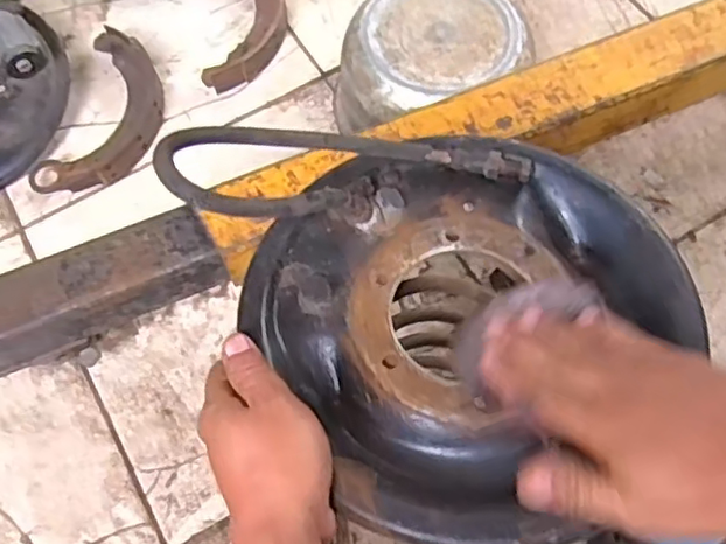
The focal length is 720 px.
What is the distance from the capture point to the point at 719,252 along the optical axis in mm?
801

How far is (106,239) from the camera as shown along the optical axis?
632mm

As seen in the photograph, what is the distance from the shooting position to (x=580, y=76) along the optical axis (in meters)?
0.686

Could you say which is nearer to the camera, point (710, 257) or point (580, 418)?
point (580, 418)

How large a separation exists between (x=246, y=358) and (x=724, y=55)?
556 millimetres

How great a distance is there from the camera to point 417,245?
1.542 ft

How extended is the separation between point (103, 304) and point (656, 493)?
45.2cm

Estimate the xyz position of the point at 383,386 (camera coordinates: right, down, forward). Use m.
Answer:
(0.012, 0.067, 0.422)

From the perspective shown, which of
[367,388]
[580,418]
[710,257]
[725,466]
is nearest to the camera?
[725,466]

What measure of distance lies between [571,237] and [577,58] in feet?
0.932

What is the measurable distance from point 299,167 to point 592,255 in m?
0.282

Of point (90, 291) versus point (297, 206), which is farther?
point (90, 291)

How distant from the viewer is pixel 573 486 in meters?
0.353

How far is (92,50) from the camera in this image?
893mm

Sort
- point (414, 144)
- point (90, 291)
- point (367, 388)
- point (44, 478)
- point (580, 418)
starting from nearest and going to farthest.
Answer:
point (580, 418), point (367, 388), point (414, 144), point (90, 291), point (44, 478)

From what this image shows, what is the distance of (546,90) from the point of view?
0.679m

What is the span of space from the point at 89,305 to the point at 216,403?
265 millimetres

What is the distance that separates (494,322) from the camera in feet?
1.414

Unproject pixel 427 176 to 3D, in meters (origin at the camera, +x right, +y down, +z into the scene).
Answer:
(0.044, -0.066, 0.499)

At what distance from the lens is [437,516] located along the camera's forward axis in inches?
14.76

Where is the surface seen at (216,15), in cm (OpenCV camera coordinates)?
(-19.1, -33.4, 93.1)

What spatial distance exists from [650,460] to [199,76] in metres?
0.723

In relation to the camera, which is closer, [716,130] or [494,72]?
[494,72]
